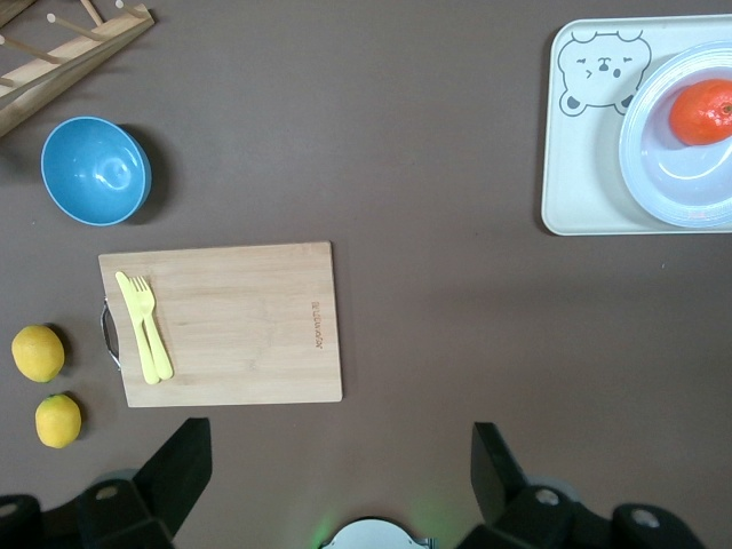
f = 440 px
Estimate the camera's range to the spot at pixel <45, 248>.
approx. 63.9 centimeters
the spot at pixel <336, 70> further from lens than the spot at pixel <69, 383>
no
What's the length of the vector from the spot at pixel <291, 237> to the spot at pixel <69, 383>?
approx. 42.8 centimeters
